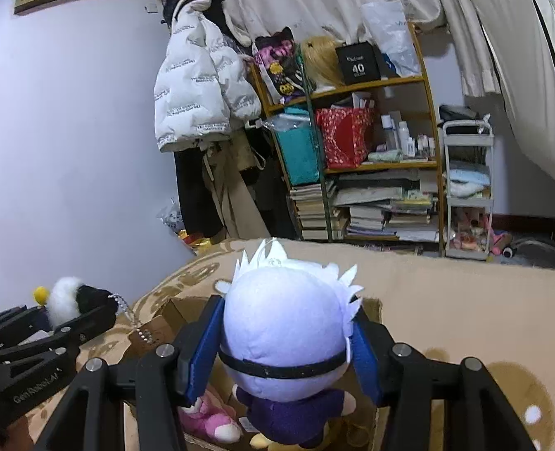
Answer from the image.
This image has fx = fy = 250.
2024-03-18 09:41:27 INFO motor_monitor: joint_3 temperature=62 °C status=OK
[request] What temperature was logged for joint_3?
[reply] 62 °C
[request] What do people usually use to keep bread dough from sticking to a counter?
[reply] A dusting of flour
[request] Please give distance of point x=273, y=37 from the pink plush at x=210, y=420. I need it in centimetres.
[reply] 116.3 centimetres
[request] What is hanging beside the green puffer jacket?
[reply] The puffer jacket is white, not green, and dark and tan clothes hang by it.
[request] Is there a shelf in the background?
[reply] Yes, there is.
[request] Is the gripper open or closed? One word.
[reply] Closed
[request] The pink plush at x=210, y=420 and point x=202, y=266: which is further from the camera?
[reply] Point x=202, y=266
